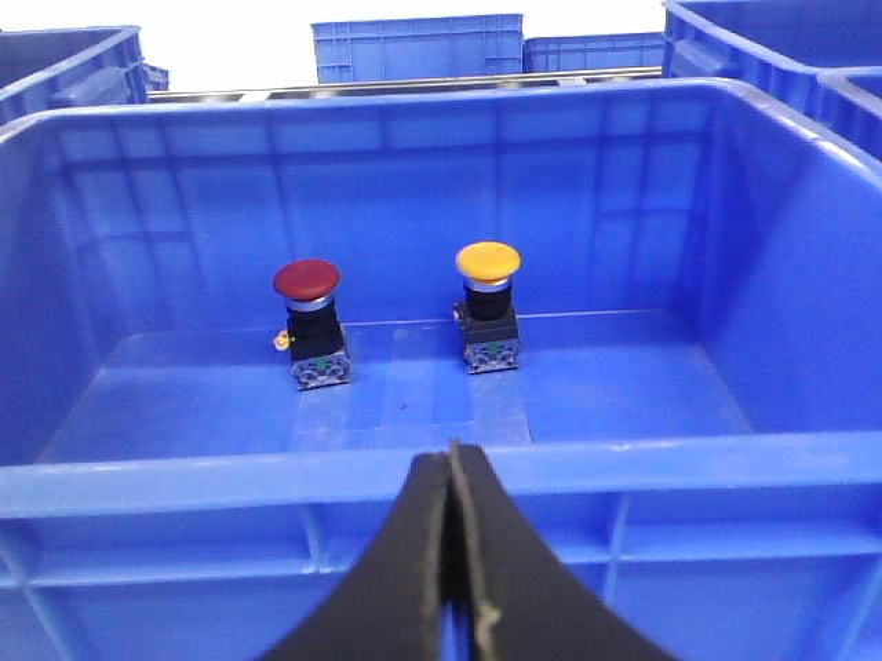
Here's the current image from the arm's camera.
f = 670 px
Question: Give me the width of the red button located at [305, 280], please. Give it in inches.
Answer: 1.5

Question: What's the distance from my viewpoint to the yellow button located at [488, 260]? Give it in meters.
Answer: 0.388

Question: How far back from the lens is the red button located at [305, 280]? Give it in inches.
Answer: 15.1

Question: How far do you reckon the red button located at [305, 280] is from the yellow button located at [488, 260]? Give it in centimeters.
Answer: 10.5

